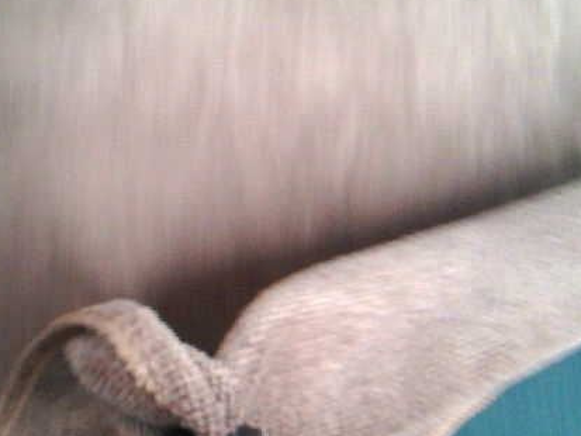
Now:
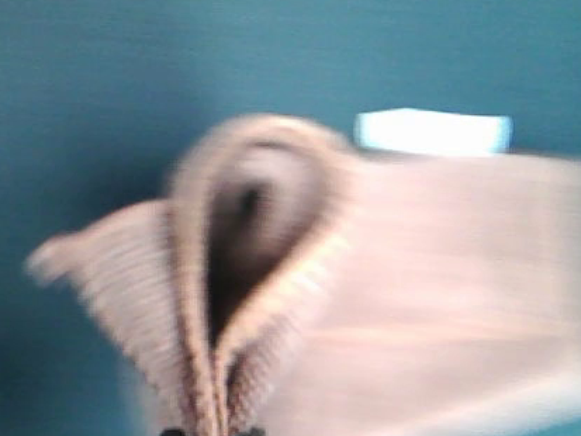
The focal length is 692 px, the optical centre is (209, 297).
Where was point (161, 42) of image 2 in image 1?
out of view
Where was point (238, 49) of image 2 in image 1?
out of view
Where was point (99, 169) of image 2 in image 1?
out of view
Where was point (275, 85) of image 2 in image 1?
out of view
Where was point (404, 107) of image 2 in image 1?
out of view
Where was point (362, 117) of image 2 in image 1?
out of view
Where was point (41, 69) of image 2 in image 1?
out of view
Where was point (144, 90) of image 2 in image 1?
out of view
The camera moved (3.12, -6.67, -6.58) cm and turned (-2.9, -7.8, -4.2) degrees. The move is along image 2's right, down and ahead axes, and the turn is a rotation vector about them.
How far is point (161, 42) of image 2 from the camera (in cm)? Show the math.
Same point in image 1: out of view, so can't triangulate
Depth by eye ≈ 27.9 cm
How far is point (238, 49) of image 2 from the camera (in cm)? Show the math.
Same point in image 1: out of view, so can't triangulate
Depth by eye ≈ 28.9 cm
